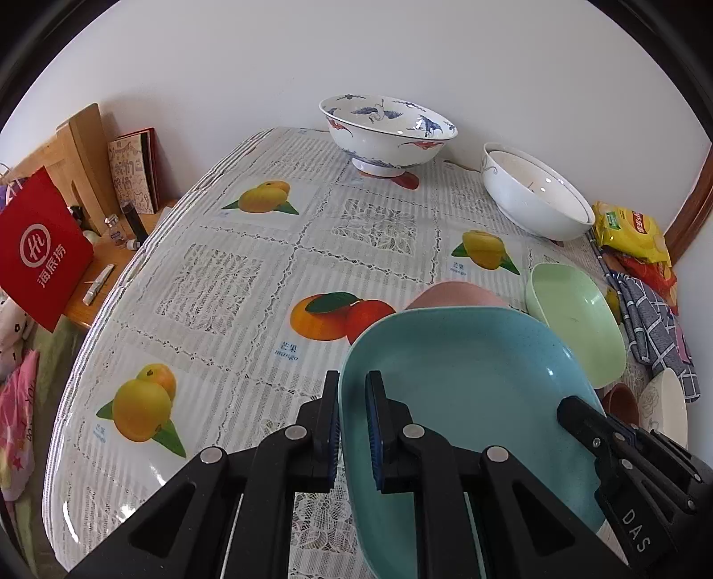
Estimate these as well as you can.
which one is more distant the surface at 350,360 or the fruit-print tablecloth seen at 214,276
Probably the fruit-print tablecloth seen at 214,276.
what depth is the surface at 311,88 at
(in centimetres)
I'd say 34.2 centimetres.
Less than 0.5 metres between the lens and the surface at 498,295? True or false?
true
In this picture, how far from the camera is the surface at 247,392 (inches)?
I'd estimate 6.6 inches.
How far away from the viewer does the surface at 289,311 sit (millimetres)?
I'd say 204 millimetres.
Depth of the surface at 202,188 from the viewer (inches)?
Looks like 11.2 inches.
